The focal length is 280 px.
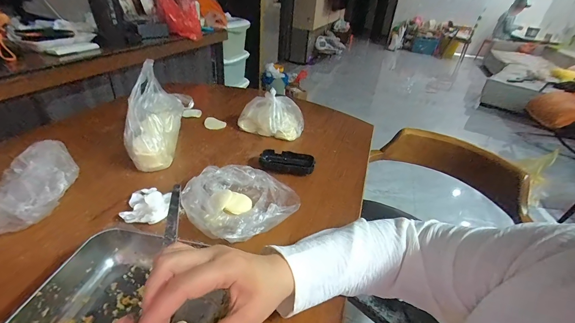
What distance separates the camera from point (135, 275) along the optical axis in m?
0.35

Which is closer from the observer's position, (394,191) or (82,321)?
(82,321)

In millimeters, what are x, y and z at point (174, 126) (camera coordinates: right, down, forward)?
(-230, -71, 563)

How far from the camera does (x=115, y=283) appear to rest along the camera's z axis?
338 millimetres

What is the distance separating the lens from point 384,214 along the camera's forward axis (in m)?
1.09

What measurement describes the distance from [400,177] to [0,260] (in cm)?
204.4

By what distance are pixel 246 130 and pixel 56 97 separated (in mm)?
534

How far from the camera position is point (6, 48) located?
2.413ft

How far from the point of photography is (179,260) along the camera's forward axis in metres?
0.22

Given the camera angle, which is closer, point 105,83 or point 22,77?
point 22,77

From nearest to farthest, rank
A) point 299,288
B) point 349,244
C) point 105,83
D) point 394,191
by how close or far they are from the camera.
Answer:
1. point 299,288
2. point 349,244
3. point 105,83
4. point 394,191

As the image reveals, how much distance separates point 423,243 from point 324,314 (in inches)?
6.27

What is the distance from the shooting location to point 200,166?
55.8 cm

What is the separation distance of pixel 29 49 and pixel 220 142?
640mm

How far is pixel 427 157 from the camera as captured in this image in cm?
98.6

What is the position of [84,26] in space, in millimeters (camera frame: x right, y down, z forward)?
(-708, -471, 960)

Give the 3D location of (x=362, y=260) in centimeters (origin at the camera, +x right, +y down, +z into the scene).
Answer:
(9.2, 12.2, 34.0)

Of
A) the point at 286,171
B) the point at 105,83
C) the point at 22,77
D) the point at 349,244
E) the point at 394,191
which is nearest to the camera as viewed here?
the point at 349,244

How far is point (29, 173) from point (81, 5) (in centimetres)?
103.9

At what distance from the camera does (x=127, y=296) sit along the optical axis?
0.32 metres

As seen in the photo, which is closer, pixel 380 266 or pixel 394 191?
pixel 380 266

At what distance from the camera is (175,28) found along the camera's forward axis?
1164mm

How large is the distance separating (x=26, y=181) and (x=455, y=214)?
2.31 m
